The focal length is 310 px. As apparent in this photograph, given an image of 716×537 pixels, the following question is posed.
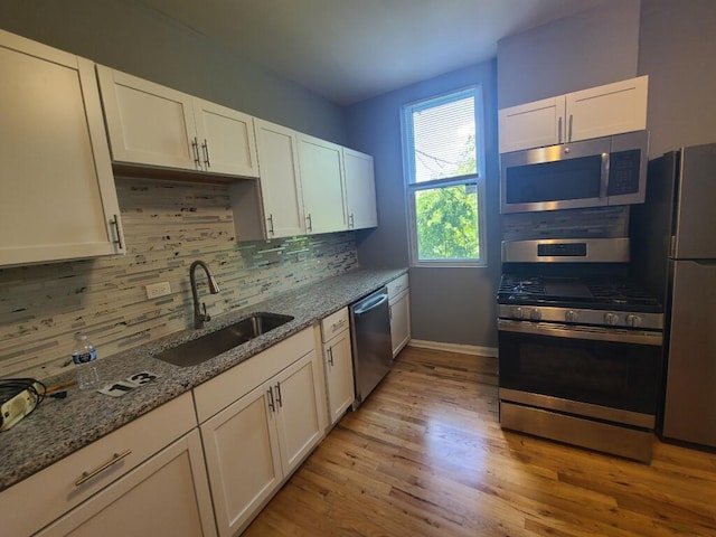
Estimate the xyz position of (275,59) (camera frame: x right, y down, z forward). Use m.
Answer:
(-0.64, -1.63, 2.40)

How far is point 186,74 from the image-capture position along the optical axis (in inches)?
76.5

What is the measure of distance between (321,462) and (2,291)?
1766 mm

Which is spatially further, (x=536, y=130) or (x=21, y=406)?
(x=536, y=130)

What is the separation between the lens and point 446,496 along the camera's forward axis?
163 centimetres

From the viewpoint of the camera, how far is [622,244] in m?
2.11

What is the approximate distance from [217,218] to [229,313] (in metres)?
0.65

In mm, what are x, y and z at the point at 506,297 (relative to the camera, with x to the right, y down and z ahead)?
(939, 181, 1949)

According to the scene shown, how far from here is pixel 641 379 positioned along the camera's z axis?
1.68 metres

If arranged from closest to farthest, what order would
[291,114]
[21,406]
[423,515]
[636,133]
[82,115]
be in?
[21,406], [82,115], [423,515], [636,133], [291,114]

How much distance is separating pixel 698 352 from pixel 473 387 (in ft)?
4.54

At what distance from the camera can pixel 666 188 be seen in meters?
1.77

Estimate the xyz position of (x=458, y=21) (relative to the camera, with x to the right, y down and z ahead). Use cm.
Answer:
(69, -170, 212)

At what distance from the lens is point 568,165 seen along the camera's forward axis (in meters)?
2.06

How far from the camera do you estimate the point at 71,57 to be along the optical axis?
117cm

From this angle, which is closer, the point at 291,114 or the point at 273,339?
the point at 273,339

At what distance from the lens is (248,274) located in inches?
90.0

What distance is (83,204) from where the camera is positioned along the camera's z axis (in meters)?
1.20

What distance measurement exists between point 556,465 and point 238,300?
2.24 m

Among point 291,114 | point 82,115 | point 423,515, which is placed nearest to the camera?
point 82,115

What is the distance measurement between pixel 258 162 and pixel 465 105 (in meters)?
2.06

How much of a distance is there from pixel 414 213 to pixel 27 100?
284cm

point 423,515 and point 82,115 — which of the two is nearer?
point 82,115
